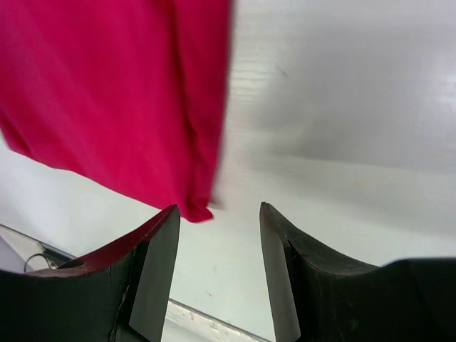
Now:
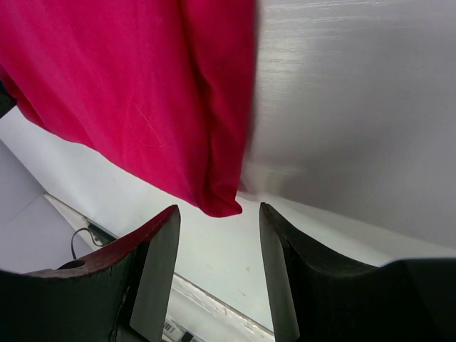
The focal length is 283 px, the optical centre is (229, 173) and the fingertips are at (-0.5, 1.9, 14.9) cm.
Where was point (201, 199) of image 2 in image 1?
[183, 208]
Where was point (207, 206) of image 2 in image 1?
[188, 214]
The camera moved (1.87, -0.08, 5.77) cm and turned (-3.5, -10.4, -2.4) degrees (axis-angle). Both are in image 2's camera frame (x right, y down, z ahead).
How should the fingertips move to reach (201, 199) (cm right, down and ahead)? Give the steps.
Same point in image 1: (183, 208)
Lens distortion: small
Corrected for the turn = (183, 208) rotated by (3.5, 10.4, 2.4) degrees = (234, 189)
Parallax in x = 234 - 201 = 33 px
Pixels from centre = 234 - 229 = 5 px
Depth = (focal length * move right - pixels from centre * move ahead) / parallax = (283 * 1.87 - 5 * 5.77) / 33 = (529.21 - 28.85) / 33 = 500.36 / 33 = 15.2 cm
Right of the camera = (x - centre x) * depth / focal length = (201 - 229) * 15.2 / 283 = -1.5 cm
Down from the camera = (y - centre y) * depth / focal length = (199 - 173) * 15.2 / 283 = 1.4 cm
From the fingertips = (right, down, depth) - fingertips = (-1.5, 1.4, 15.2) - (-0.5, 1.9, 14.9) = (-1.0, -0.5, 0.3) cm
Between the fingers? maybe
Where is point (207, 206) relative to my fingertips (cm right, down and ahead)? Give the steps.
Same point in image 1: (188, 214)
Lens distortion: small
Corrected for the turn = (188, 214) rotated by (3.5, 10.4, 2.4) degrees = (238, 195)
Parallax in x = 238 - 207 = 31 px
Pixels from centre = 238 - 229 = 9 px
Depth = (focal length * move right - pixels from centre * move ahead) / parallax = (283 * 1.87 - 9 * 5.77) / 31 = (529.21 - 51.93) / 31 = 477.28 / 31 = 15.4 cm
Right of the camera = (x - centre x) * depth / focal length = (207 - 229) * 15.4 / 283 = -1.2 cm
Down from the camera = (y - centre y) * depth / focal length = (206 - 173) * 15.4 / 283 = 1.8 cm
From the fingertips = (right, down, depth) - fingertips = (-1.2, 1.8, 15.4) - (-0.5, 1.9, 14.9) = (-0.7, -0.1, 0.5) cm
Between the fingers? yes
